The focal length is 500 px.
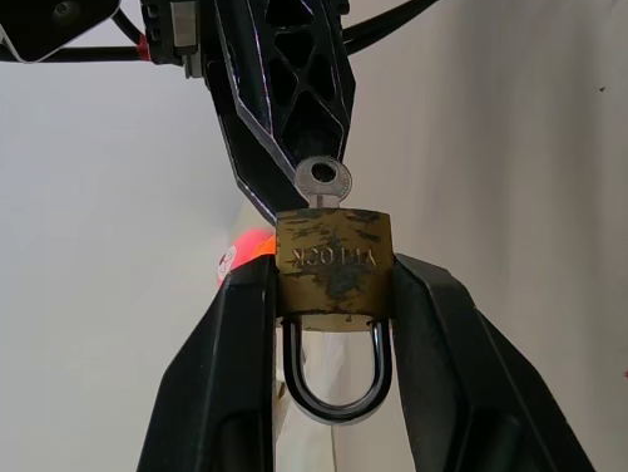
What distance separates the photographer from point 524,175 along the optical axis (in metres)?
0.193

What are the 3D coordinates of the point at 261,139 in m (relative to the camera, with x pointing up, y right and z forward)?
(0.021, -0.012, 0.111)

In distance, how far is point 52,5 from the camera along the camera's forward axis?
0.481 ft

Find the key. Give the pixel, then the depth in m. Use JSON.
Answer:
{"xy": [321, 180], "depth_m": 0.114}

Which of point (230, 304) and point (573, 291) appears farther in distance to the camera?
point (573, 291)

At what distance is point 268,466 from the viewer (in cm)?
7.0

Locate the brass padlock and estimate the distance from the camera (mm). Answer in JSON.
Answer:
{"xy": [334, 262], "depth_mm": 96}

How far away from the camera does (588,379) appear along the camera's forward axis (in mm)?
149

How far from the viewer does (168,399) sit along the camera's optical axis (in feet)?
0.215

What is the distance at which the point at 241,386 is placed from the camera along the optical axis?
6.5 cm

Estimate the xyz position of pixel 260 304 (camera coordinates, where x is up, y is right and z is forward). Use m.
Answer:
(-0.011, -0.009, 0.082)

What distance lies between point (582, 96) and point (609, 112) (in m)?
0.016

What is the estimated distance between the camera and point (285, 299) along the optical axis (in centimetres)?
9.6

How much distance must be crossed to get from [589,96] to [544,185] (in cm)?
3.2

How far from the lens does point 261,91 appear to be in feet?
0.351

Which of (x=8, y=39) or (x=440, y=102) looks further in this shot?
(x=440, y=102)

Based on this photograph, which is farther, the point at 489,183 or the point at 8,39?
the point at 489,183

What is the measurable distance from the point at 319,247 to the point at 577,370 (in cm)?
10.4

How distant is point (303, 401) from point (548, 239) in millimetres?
116
